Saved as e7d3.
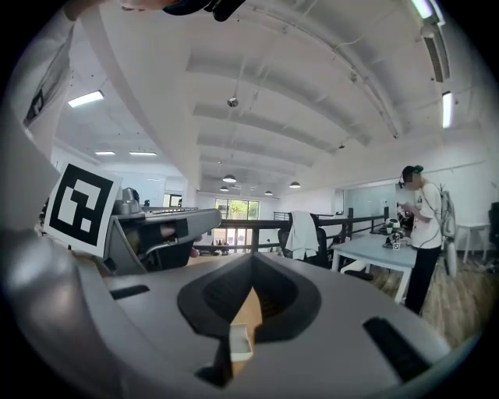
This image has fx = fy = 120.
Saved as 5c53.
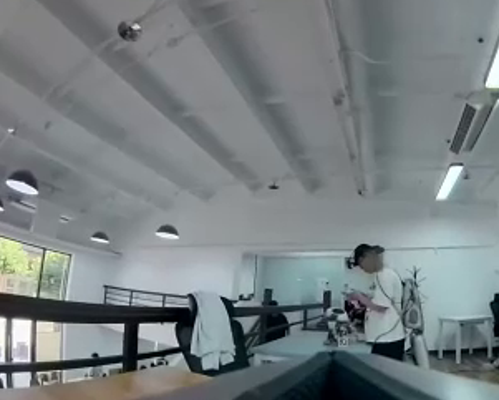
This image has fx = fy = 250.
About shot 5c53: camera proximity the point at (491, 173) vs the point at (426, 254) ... The point at (491, 173).
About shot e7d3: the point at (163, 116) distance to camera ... 1.5 m.
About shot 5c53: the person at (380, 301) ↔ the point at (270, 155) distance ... 3.5 m.
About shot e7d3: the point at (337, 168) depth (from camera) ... 3.9 m.
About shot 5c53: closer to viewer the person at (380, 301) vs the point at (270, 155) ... The person at (380, 301).
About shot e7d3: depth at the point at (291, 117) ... 2.9 m.
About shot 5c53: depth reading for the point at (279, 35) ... 2.4 m.
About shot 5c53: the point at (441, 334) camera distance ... 3.0 m.
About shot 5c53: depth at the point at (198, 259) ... 5.7 m.
